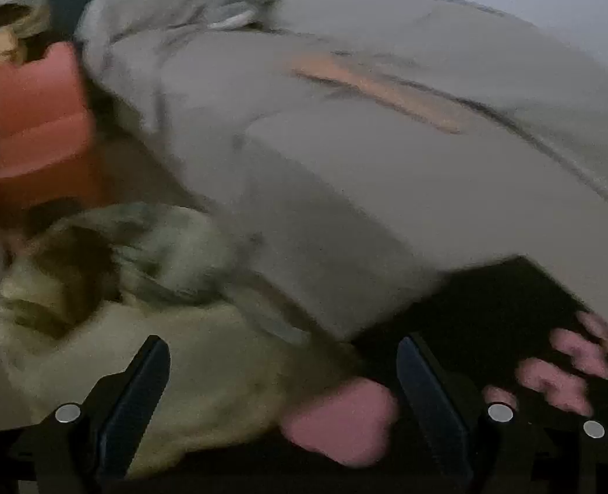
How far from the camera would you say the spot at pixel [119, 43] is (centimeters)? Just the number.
113.4
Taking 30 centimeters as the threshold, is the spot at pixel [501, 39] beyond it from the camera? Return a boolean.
True
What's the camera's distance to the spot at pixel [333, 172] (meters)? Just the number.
0.553
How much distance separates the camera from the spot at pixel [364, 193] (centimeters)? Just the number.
52.1
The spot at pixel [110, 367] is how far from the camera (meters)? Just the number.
0.190
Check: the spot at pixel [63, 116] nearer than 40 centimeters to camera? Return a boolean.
False
